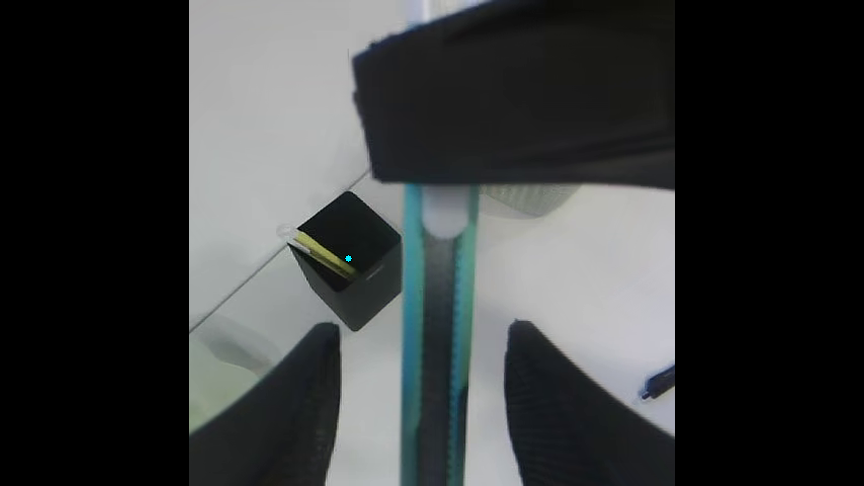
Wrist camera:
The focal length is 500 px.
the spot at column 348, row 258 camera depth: 526mm.
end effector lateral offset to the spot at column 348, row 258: Left by 75mm.
